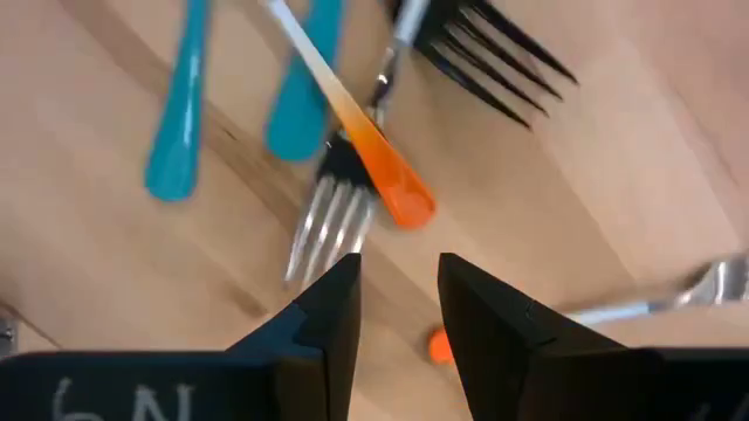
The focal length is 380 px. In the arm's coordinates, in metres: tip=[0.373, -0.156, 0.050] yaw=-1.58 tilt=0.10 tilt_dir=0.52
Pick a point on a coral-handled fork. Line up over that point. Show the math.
Coral-handled fork: pixel (377, 170)
Spot straight below the gripper: (406, 226)
Offset right in the image ~ -0.011 m
Offset up in the image ~ 0.024 m
Image right, in the arm's axes = (cos(yaw), sin(yaw)) = (cos(-1.58), sin(-1.58)) = (-0.009, -1.000)
Image up, in the arm's axes = (-sin(yaw), cos(yaw)) = (1.000, -0.009)
Move = offset right * image right + offset up * image up = -0.011 * (-0.009, -1.000) + 0.024 * (1.000, -0.009) = (0.024, 0.011) m
Target = tip + move = (0.373, -0.156) + (0.024, 0.011) = (0.397, -0.145) m
Length of the move = sqrt(0.024**2 + 0.011**2) = 0.026 m
Lined up to begin with (within 0.02 m)? 0.026 >= 0.02, so no
